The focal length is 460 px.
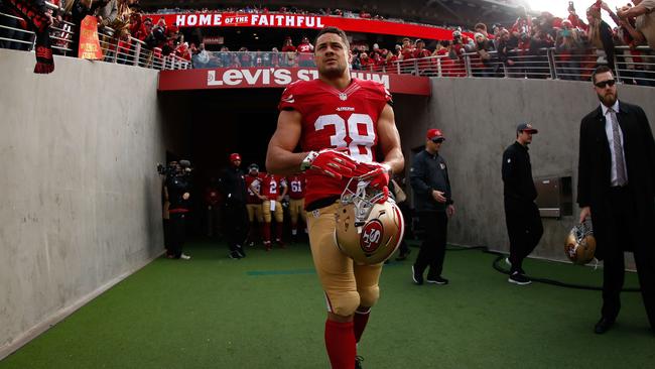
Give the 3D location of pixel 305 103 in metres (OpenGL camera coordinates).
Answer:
(-0.13, 0.47, -2.68)

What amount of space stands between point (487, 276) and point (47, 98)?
6.02 meters

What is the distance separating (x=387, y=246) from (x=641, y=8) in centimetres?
536

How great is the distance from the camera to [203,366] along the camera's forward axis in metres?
3.32

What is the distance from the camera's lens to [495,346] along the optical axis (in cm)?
361

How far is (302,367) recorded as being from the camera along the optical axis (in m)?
3.26

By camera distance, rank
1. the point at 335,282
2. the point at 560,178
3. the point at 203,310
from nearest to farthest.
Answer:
the point at 335,282 → the point at 203,310 → the point at 560,178

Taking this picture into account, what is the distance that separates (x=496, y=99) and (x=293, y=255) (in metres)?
5.29

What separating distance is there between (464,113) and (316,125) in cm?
878

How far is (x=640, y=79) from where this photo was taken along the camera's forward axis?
6.45 meters

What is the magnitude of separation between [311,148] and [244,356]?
1.80m

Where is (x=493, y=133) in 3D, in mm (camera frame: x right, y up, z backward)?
(3482, 1069, -9742)

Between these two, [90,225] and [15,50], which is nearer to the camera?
[15,50]

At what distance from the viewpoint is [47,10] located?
4.03 metres

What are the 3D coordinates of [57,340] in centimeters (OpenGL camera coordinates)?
(-236, -136, -406)

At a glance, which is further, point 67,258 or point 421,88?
point 421,88

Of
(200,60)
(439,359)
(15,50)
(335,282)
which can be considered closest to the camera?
(335,282)

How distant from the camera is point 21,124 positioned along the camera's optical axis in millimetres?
4293

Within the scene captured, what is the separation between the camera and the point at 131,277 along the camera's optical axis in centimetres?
726

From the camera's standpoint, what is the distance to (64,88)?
5.46 metres

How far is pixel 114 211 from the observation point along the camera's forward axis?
707 cm

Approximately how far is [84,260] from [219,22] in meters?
24.8

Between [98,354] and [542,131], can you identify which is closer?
[98,354]
